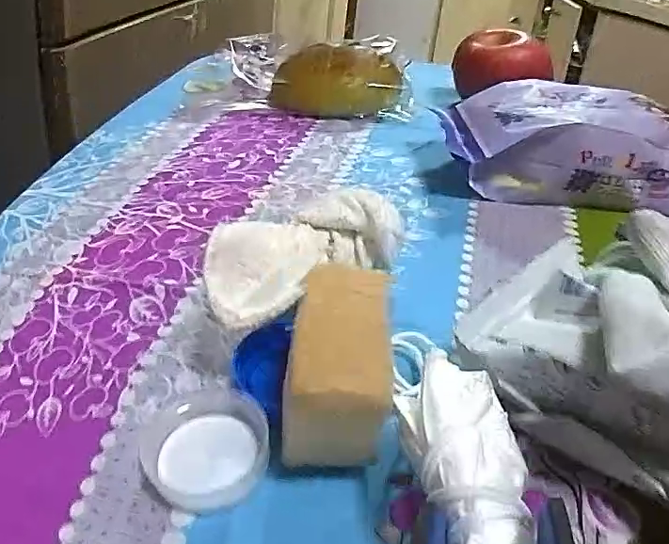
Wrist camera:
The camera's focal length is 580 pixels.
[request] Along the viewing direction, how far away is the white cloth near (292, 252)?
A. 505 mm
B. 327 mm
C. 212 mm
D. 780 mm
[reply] C. 212 mm
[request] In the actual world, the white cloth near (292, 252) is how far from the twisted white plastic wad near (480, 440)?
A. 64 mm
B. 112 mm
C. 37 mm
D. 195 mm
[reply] B. 112 mm
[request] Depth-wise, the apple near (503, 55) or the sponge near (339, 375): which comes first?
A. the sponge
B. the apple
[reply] A. the sponge
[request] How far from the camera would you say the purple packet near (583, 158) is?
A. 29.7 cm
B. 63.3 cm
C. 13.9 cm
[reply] A. 29.7 cm
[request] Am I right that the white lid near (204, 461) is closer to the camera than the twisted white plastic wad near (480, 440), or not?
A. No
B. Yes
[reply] A. No
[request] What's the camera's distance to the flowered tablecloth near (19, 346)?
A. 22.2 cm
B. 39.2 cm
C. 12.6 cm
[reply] A. 22.2 cm
